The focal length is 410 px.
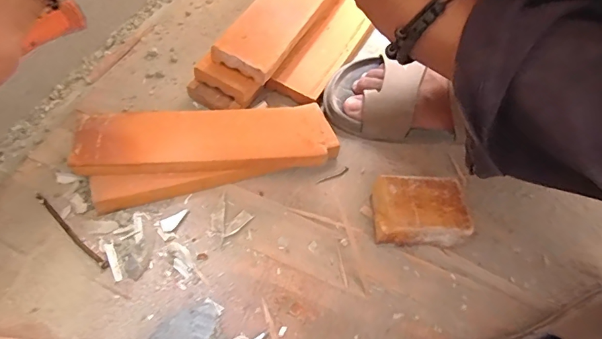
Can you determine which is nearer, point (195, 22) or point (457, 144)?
point (457, 144)

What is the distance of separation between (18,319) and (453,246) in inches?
14.17

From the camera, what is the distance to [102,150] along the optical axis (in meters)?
0.346

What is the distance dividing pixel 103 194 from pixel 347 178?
0.224 m

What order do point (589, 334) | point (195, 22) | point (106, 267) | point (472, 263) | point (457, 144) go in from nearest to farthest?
1. point (589, 334)
2. point (106, 267)
3. point (472, 263)
4. point (457, 144)
5. point (195, 22)

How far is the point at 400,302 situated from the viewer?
348mm

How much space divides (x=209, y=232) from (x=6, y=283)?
0.163 meters

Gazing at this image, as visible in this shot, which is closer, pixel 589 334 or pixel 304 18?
pixel 589 334

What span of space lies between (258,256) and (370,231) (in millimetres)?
103

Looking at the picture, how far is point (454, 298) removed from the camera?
35.8 cm

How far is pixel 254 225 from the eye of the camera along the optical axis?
0.367 metres

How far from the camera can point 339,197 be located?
393 millimetres

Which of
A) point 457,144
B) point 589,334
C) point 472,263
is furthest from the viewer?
point 457,144

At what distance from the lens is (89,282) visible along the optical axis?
1.058ft

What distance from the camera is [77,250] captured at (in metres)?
0.334

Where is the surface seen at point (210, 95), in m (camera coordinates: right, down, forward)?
(-0.095, -0.077, 0.424)

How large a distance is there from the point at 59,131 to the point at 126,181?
114 mm

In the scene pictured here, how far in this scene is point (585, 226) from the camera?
421 mm

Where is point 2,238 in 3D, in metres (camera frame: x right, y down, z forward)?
(-0.250, 0.058, 0.328)

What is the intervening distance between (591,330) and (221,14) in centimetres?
47.6

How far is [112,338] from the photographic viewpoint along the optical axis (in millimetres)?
299

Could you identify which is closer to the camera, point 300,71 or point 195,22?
point 300,71

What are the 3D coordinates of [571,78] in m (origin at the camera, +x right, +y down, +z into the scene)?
(0.117, -0.039, 0.189)
